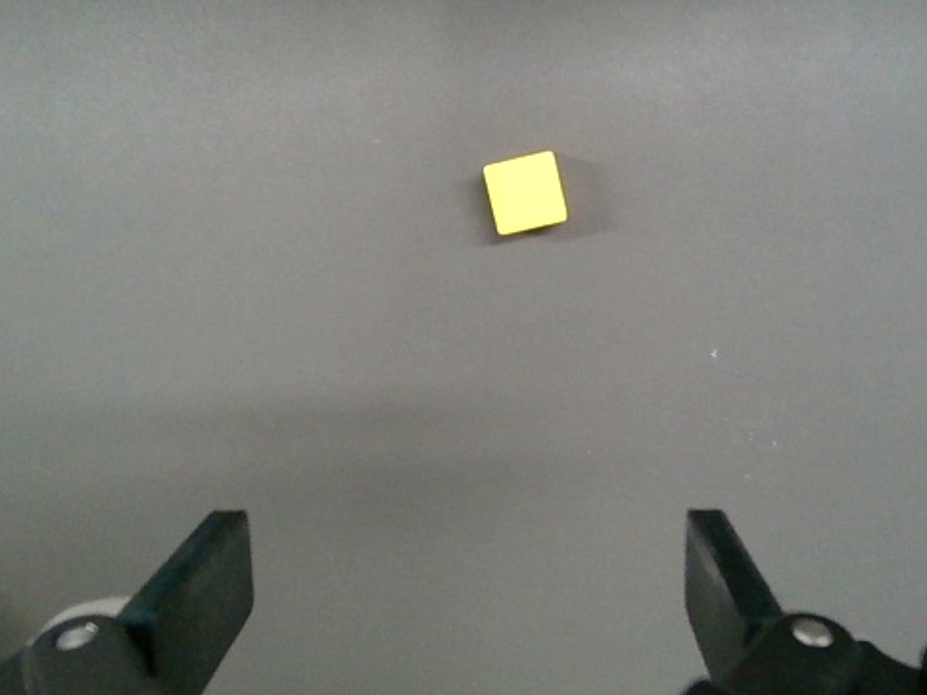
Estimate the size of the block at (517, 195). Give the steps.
True size ≈ 5.5 cm
Edges: (487, 202), (564, 186)
Apparent size = √((564 − 487)² + (202 − 186)²) = 79 px
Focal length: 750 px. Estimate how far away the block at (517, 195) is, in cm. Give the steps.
Distance = focal length × true size ÷ apparent size = 750 × 5.5 ÷ 79 = 52.2 cm
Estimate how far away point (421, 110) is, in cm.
56.4
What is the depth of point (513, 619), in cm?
60.7
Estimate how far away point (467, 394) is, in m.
0.587
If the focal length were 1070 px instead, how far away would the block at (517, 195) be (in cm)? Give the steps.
Distance = focal length × true size ÷ apparent size = 1070 × 5.5 ÷ 79 = 74.5 cm
